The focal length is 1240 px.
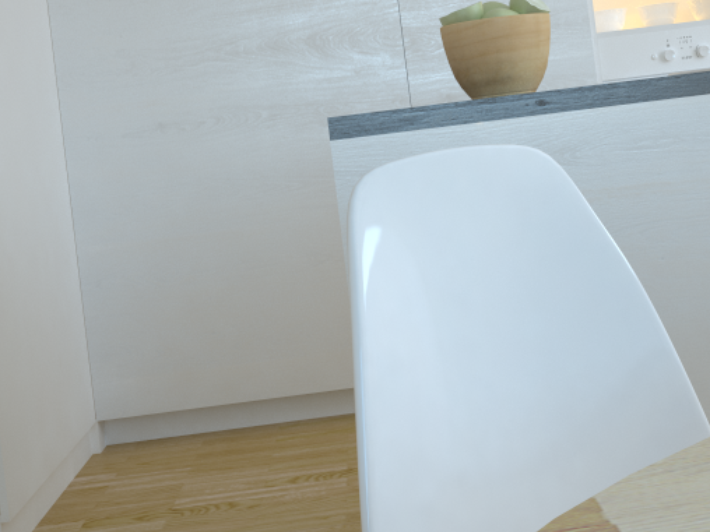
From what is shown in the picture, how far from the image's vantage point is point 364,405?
1125mm

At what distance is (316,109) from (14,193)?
1013 mm

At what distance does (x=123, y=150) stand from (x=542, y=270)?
9.21 ft

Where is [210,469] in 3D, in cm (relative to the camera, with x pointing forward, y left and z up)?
(365, 41, -57)

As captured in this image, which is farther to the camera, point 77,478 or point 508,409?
point 77,478

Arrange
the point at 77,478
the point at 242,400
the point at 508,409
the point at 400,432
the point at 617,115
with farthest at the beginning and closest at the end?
1. the point at 242,400
2. the point at 77,478
3. the point at 617,115
4. the point at 508,409
5. the point at 400,432

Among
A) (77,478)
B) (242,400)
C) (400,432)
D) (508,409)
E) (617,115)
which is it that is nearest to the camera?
(400,432)

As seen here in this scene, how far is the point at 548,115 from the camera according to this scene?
2.11 meters

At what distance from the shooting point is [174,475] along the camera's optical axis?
12.0ft

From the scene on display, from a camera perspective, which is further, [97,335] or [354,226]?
[97,335]

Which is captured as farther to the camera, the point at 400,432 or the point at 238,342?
the point at 238,342

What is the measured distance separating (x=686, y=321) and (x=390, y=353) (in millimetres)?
1126

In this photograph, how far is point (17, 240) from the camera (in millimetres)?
3309

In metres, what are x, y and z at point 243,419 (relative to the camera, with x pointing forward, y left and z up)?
(4.10, 0.35, -0.49)

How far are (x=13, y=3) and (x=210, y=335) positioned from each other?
3.94 feet

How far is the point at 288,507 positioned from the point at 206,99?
1.34 m

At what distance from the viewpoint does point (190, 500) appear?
3383mm

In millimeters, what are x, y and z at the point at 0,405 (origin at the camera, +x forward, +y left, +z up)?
(3055, 842, -325)

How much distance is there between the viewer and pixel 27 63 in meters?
3.56

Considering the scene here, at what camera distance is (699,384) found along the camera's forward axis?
85.2 inches

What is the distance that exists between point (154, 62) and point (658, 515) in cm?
342

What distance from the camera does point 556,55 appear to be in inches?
152

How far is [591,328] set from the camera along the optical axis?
129cm
